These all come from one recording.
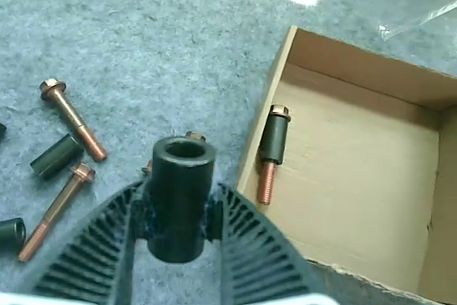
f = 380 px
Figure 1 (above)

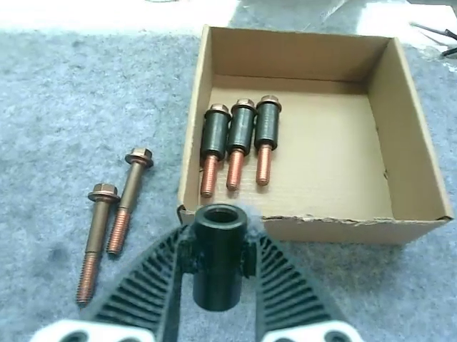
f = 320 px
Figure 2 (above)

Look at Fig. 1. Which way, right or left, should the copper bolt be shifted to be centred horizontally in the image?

right

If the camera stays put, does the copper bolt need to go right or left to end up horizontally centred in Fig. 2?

right

